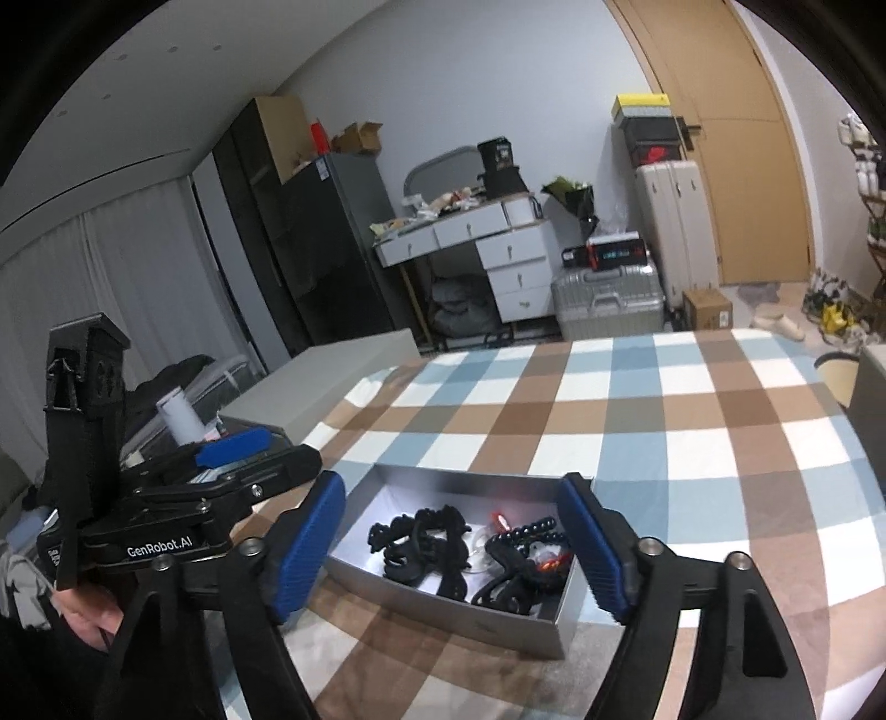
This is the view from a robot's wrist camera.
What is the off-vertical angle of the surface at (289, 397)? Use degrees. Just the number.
88
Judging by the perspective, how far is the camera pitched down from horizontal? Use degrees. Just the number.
20
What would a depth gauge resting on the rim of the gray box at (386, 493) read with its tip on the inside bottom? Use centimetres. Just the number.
6.2
